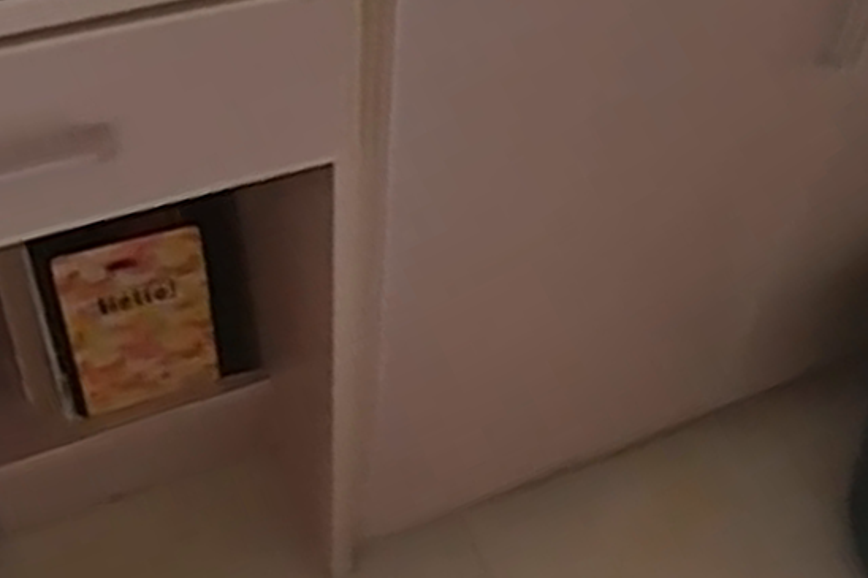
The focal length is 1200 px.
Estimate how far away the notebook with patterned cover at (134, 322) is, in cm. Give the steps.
Edge pixels: (114, 240), (151, 406)
Physical size ≈ 15.3 cm
Size in the image = √((151 − 114)² + (406 − 240)²) = 170 px
Depth = focal length × physical size ÷ size in the image = 1200 × 15.3 ÷ 170 = 108.0 cm
